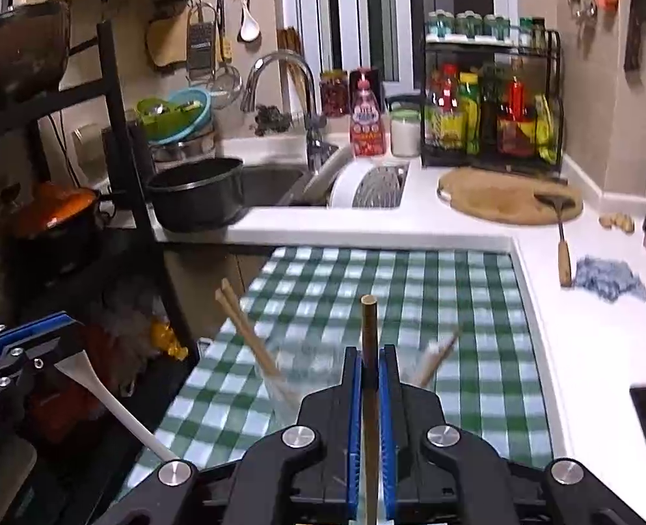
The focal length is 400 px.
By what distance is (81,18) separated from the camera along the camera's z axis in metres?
0.916

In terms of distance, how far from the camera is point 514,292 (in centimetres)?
63.6

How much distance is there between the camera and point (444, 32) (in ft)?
3.035

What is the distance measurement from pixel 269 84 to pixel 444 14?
0.624m

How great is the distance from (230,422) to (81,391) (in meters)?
0.544

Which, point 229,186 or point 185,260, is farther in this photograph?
point 185,260

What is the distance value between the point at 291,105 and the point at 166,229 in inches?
29.16

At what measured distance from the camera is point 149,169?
1.025 m

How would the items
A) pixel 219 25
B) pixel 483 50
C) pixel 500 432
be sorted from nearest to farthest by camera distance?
pixel 500 432
pixel 483 50
pixel 219 25

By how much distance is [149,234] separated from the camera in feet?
2.993

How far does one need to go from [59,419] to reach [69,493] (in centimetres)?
18.2

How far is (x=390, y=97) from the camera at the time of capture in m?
1.245

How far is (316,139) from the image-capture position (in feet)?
3.826

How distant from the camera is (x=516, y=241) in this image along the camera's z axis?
684 millimetres

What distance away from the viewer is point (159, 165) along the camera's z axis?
1.226m

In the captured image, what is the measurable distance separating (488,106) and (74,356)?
1.149 metres

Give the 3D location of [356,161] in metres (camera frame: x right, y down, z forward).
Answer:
(0.081, -0.250, 0.962)

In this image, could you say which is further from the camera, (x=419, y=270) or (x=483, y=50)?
(x=483, y=50)

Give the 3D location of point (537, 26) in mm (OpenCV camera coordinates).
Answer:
(583, -673, 859)

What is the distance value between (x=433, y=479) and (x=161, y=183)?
3.132 feet

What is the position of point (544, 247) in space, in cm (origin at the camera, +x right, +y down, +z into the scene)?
(40.4, -2.8, 65.1)

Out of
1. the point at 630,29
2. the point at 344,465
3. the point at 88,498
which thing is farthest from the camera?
the point at 88,498
